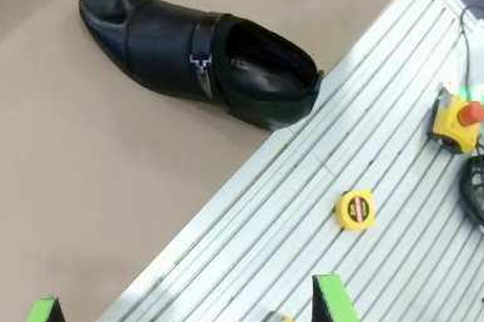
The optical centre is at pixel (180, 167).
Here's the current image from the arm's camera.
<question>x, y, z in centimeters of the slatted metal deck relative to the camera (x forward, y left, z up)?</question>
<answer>[67.5, -39.5, -17.4]</answer>
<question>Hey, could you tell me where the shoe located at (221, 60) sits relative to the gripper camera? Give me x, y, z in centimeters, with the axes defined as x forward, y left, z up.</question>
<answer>[42.4, -3.8, 10.3]</answer>
